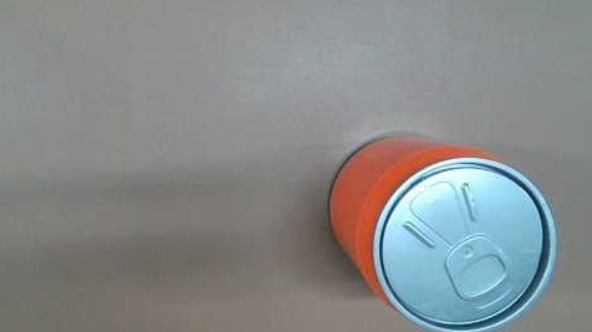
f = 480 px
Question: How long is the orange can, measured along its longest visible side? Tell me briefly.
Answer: Best guess, 24.3 centimeters.

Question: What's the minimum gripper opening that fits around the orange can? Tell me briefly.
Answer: Best guess: 16.3 centimeters.

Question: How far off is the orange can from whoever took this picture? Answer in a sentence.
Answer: The depth is 43.5 centimeters.

